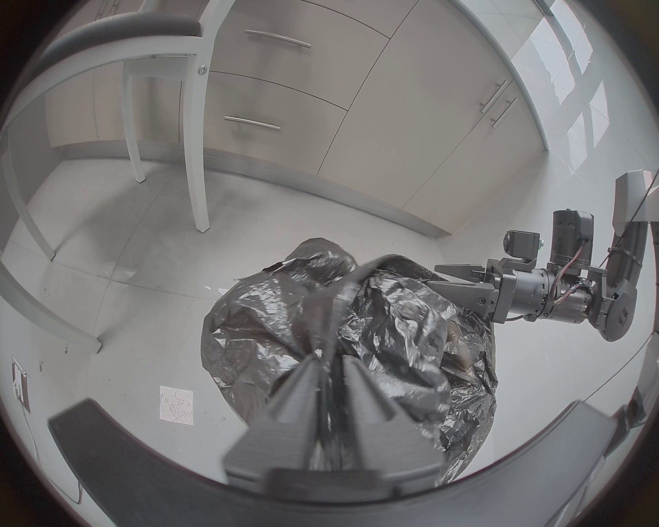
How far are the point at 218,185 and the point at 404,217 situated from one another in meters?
0.789

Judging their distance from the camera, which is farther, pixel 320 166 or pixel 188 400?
pixel 320 166

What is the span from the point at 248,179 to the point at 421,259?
799 mm

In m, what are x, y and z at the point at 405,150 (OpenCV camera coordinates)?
(0.241, -0.358, 0.478)

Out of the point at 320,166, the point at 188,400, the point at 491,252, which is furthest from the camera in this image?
the point at 491,252

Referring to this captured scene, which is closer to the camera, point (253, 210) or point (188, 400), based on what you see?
point (188, 400)

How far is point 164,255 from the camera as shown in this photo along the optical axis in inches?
12.55

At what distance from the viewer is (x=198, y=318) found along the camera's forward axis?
29.5 centimetres

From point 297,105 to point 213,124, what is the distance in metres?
0.237

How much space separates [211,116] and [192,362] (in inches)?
23.04

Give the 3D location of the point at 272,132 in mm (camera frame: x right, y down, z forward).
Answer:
(-158, -361, 411)

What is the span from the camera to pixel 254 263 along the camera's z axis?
416 mm

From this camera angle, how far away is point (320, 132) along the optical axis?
42.7cm

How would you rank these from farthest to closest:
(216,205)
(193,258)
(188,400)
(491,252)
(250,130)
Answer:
(491,252)
(216,205)
(250,130)
(193,258)
(188,400)

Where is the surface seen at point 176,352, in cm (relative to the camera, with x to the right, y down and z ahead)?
(-28.3, 16.5, 24.3)

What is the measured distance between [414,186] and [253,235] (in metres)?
0.582

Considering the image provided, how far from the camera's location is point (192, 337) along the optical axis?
0.272 meters

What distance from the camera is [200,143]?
0.752ft

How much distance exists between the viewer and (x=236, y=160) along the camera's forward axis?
1.660 feet

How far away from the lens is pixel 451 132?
1.351 feet

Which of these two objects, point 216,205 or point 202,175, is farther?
point 216,205

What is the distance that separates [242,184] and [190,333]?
48.6 centimetres

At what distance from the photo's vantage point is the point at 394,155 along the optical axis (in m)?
0.494
